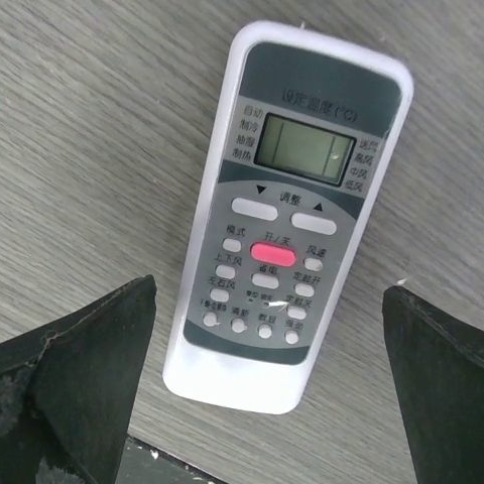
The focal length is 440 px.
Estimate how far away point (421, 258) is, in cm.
16.1
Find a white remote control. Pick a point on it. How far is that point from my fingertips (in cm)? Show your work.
Where the fingertips would meet: at (266, 292), depth: about 14.9 cm
White remote control: at (316, 96), depth: about 12.3 cm
Ahead = object depth - fingertip depth = 12.3 - 14.9 = -2.6 cm
Right of the fingertips: about 1.4 cm
Down from the fingertips: about -5.8 cm
Distance = sqrt(ahead^2 + right^2 + down^2) = sqrt((-2.6)^2 + 1.4^2 + (-5.8)^2) = 6.5 cm
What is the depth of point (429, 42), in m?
0.133
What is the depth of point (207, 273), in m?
0.143
